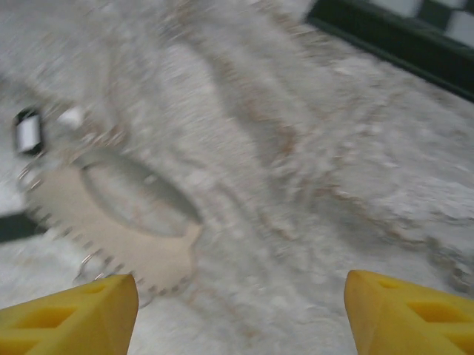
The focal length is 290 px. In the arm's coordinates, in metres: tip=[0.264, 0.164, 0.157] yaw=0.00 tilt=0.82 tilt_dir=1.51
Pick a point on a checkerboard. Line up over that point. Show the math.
Checkerboard: at (449, 18)
Going straight down, the gripper lands at: (228, 290)
Offset right in the picture ≈ 0.221 m
Offset up in the picture ≈ 0.251 m
Picture right, in the arm's axes = (cos(yaw), sin(yaw)) = (cos(0.00), sin(0.00)) = (1.000, 0.000)
Picture up, in the arm's axes = (-sin(yaw), cos(yaw)) = (0.000, 1.000)
Move = offset right × picture right + offset up × picture up = 0.221 × (1.000, 0.000) + 0.251 × (0.000, 1.000) = (0.221, 0.251) m
Goal = tip + move = (0.264, 0.164) + (0.221, 0.251) = (0.485, 0.415) m
Distance to move = √(0.221² + 0.251²) = 0.334 m
Lined up before moving (within 0.02 m)? 0.334 ≥ 0.02, so no
